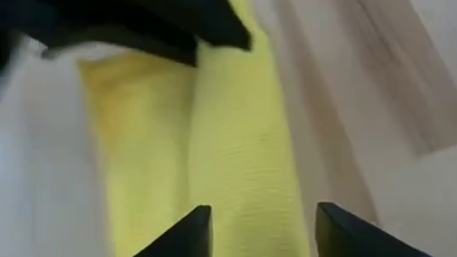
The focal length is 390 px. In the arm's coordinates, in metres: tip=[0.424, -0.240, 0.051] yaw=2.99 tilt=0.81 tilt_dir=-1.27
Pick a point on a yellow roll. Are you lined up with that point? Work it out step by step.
Yellow roll: pixel (234, 174)
Where the gripper would land if lowered straight down: (310, 246)
Offset right in the image ≈ -0.020 m
Offset up in the image ≈ 0.024 m
Image right, in the arm's axes = (cos(yaw), sin(yaw)) = (cos(2.99), sin(2.99)) = (-0.989, 0.151)
Image up, in the arm's axes = (-sin(yaw), cos(yaw)) = (-0.151, -0.989)
Move = offset right * image right + offset up * image up = -0.020 * (-0.989, 0.151) + 0.024 * (-0.151, -0.989) = (0.016, -0.027) m
Goal = tip + move = (0.424, -0.240) + (0.016, -0.027) = (0.440, -0.267) m
Distance to move = sqrt(0.016^2 + (-0.027)^2) = 0.031 m
Lined up (within 0.02 m)? 0.031 >= 0.02, so no
